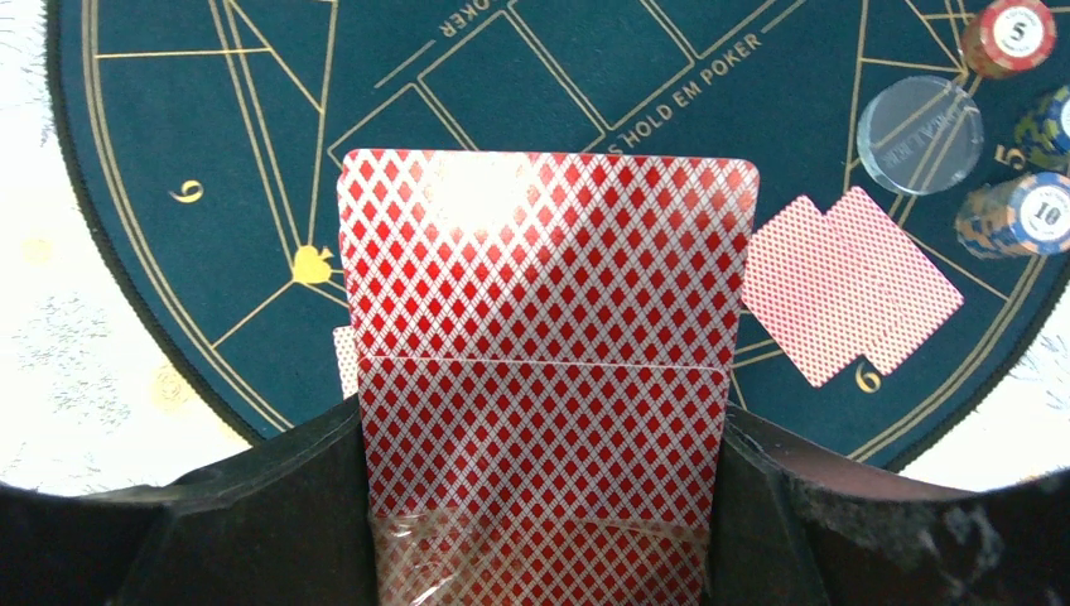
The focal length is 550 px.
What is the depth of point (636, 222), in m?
0.087
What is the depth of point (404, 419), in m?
0.096
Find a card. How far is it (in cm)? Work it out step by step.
Location: (548, 258)
Endpoints: (343, 251), (742, 263)
Span in pixels = √((742 − 343)² + (263 − 251)²) = 399 px
Physical span ≈ 6.5 cm
Distance = focal length × physical span ÷ span in pixels = 550 × 6.5 ÷ 399 = 9.0 cm
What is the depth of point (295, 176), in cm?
29.6
